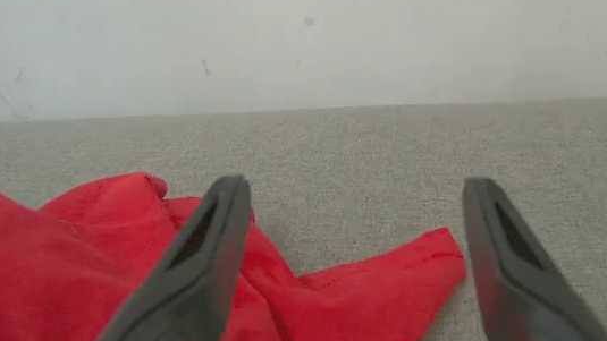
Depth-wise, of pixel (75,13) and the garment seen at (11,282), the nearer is the garment seen at (11,282).
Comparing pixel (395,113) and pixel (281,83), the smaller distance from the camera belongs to pixel (395,113).
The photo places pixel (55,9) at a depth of 62.9 centimetres.
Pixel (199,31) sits 61.6 centimetres from the camera.
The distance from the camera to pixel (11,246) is 19.9 centimetres.
